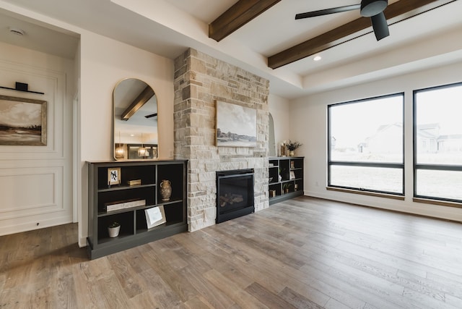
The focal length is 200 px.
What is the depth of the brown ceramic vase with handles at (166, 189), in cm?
314.6
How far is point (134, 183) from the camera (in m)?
2.843
